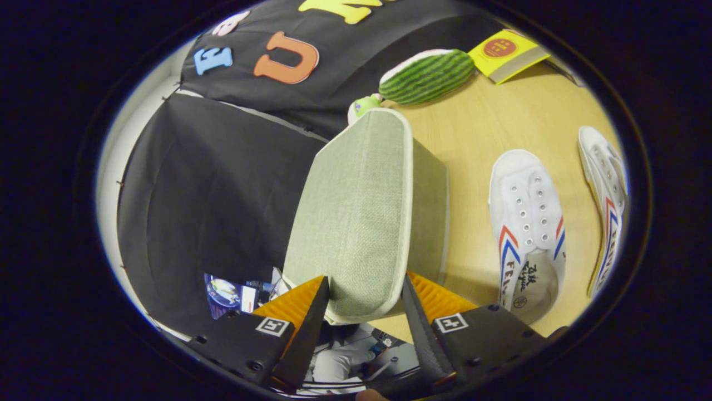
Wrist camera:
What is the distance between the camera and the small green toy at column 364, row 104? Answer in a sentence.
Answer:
By my estimate, the small green toy at column 364, row 104 is 18.5 in from the camera.
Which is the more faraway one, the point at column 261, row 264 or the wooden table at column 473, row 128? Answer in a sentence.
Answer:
Ranking the point at column 261, row 264 and the wooden table at column 473, row 128 by depth, the farther comes out as the point at column 261, row 264.
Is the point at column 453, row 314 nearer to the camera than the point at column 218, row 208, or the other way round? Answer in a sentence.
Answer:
Of the two, the point at column 218, row 208 and the point at column 453, row 314, the one nearest the camera is the point at column 453, row 314.
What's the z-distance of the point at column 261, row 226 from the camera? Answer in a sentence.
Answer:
The range from the camera to the point at column 261, row 226 is 34.5 in.
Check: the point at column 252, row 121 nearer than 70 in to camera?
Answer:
Yep
